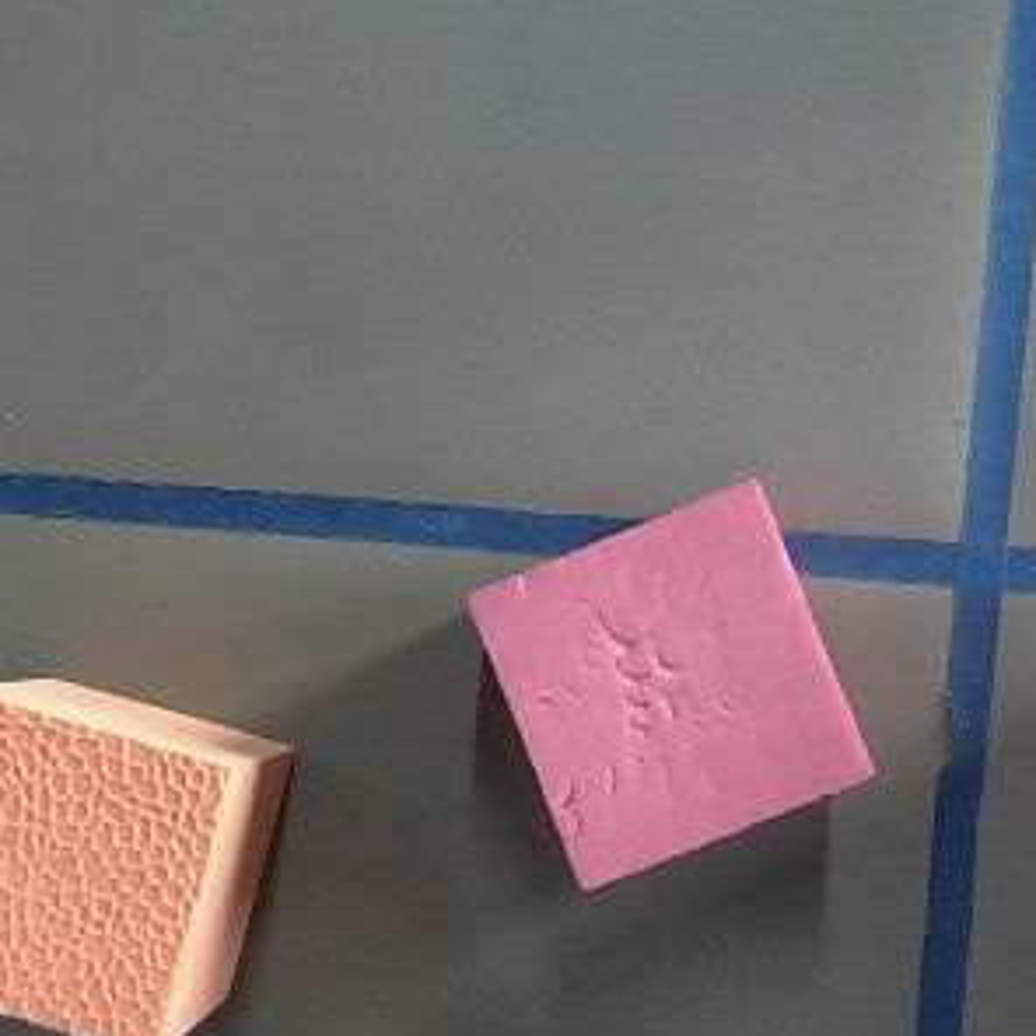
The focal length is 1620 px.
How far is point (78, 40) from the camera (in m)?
0.38
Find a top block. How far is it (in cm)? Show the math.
Location: (663, 663)
Edge pixels: (612, 538), (730, 834)
Apparent span = √((730 − 612)² + (834 − 538)²) = 319 px
Actual span ≈ 6.0 cm
Depth = focal length × actual span ÷ apparent span = 1620 × 6.0 ÷ 319 = 30.5 cm
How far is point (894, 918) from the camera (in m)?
0.36
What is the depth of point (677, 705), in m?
0.31
